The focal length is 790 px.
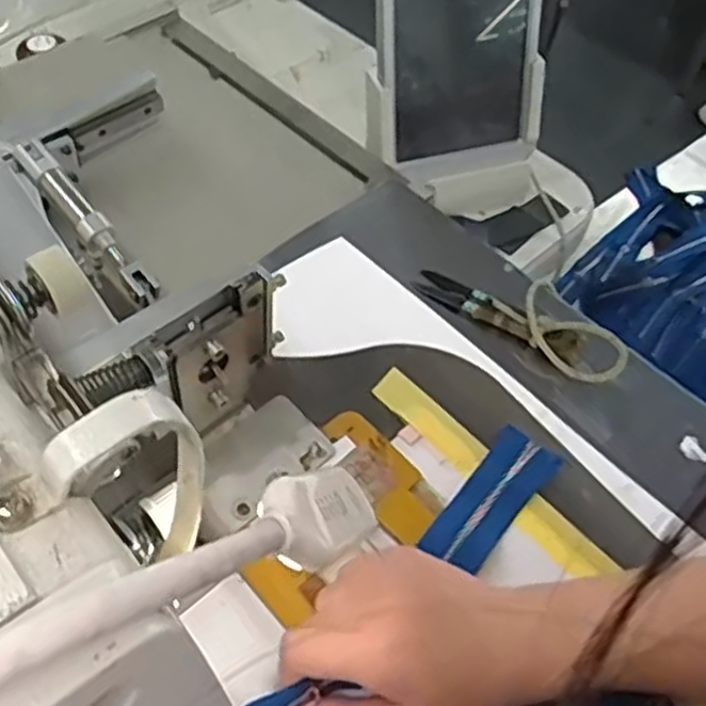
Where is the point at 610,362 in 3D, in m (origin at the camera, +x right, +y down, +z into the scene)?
(0.160, 0.005, 0.513)

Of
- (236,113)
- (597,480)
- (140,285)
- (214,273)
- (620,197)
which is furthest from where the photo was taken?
(620,197)

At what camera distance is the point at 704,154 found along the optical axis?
3.542 feet

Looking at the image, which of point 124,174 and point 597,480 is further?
point 124,174

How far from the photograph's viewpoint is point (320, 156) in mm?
638

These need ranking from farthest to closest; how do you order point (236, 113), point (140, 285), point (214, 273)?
point (236, 113), point (214, 273), point (140, 285)

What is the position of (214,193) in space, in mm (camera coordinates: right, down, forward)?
(-107, -124, 596)

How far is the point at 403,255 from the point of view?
567 mm

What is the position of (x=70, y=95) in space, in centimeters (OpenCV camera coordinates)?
(-24.2, -22.1, 64.7)

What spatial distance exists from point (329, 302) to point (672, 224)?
0.597 meters

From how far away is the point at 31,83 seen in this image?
0.649m

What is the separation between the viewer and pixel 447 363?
0.510 m

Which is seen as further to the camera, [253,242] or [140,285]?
[253,242]

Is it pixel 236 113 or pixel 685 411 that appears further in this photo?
pixel 236 113

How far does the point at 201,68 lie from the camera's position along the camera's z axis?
2.277 feet

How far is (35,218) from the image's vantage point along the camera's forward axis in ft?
1.380

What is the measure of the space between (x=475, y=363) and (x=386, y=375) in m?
0.058

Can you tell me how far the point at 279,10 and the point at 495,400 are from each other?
0.693 metres

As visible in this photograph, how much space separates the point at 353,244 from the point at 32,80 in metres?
0.329

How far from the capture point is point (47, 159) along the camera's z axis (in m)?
0.445

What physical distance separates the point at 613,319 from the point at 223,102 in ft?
1.520

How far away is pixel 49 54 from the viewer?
2.198 ft

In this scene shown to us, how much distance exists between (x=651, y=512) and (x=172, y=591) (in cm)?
37.1
